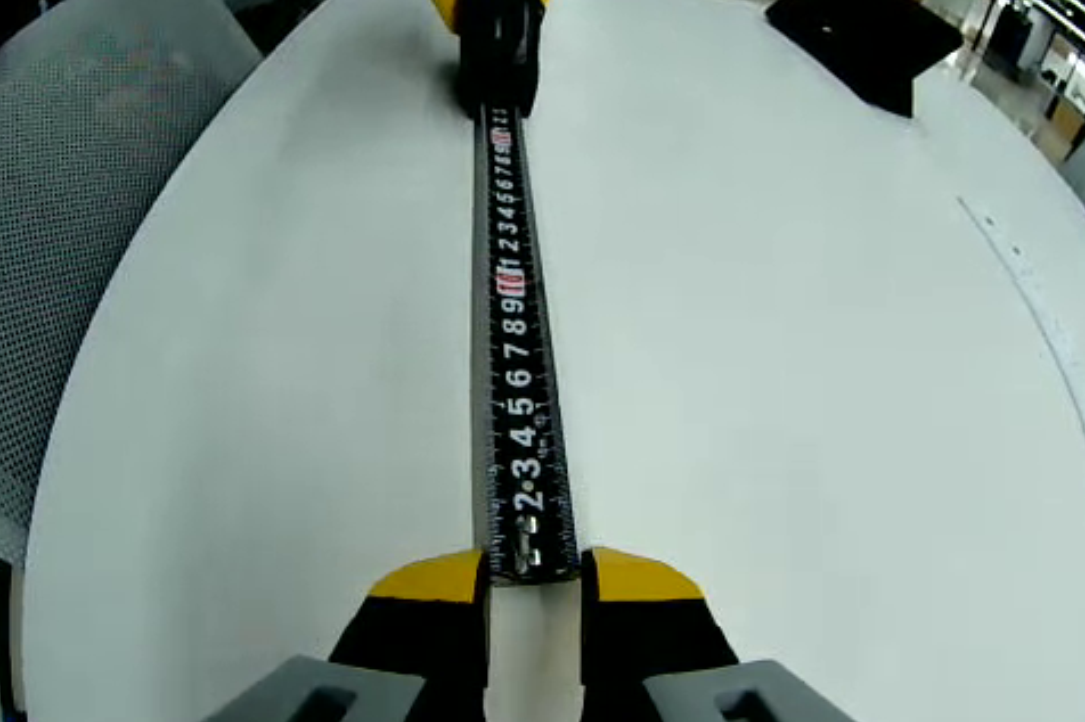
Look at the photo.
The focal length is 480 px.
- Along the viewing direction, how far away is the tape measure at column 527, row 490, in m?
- It's about 0.130 metres away.
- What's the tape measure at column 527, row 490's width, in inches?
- Roughly 0.9 inches.
